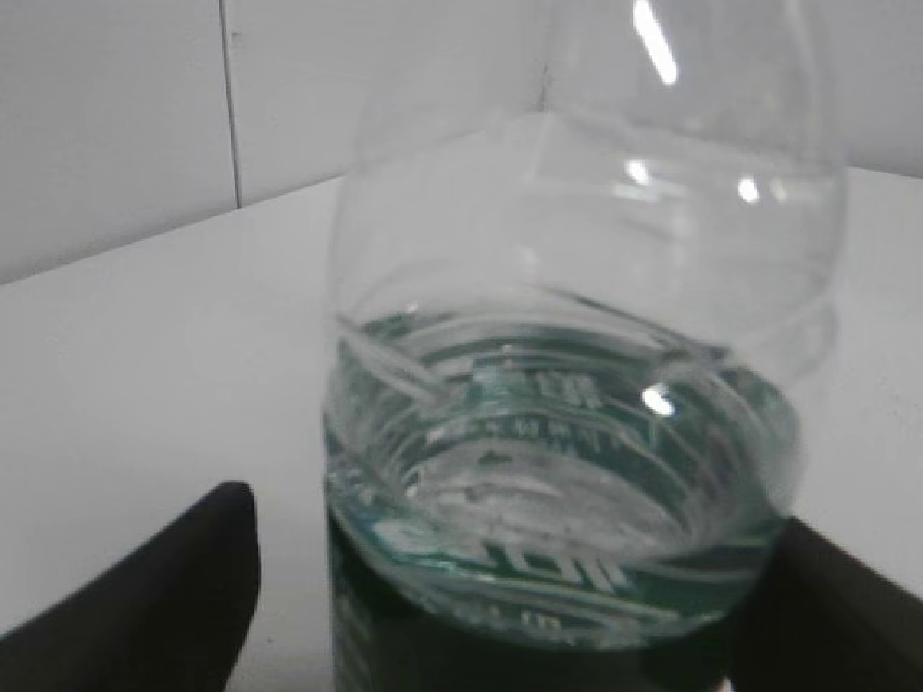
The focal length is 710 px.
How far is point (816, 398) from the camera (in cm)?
26.6
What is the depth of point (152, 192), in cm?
35.3
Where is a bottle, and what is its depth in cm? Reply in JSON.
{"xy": [587, 238], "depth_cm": 39.7}
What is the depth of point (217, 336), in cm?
27.6
